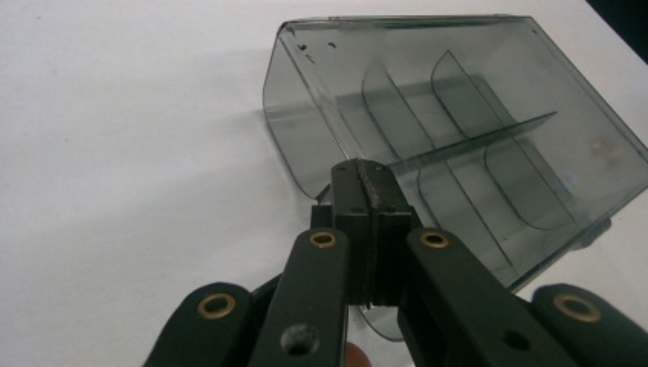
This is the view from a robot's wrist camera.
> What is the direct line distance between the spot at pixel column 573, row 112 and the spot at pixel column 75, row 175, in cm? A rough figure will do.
about 26 cm
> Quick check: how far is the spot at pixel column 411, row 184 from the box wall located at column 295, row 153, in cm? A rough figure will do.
about 6 cm
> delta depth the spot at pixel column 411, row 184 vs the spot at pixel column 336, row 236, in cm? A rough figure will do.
about 10 cm
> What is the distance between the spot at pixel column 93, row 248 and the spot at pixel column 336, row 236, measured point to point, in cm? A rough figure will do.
about 9 cm
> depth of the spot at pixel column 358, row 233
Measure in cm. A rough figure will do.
about 8 cm
